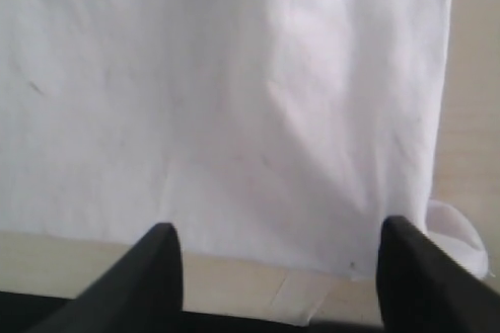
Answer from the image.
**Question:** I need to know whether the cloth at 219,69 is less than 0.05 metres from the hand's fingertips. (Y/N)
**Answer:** N.

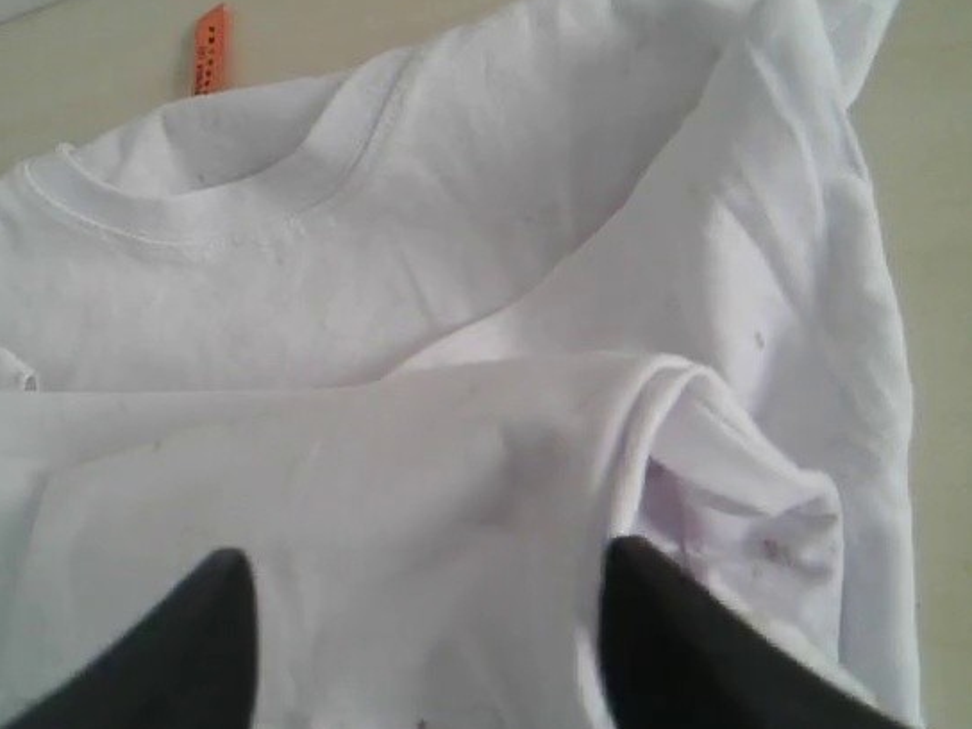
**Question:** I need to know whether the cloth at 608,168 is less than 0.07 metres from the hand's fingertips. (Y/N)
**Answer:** N.

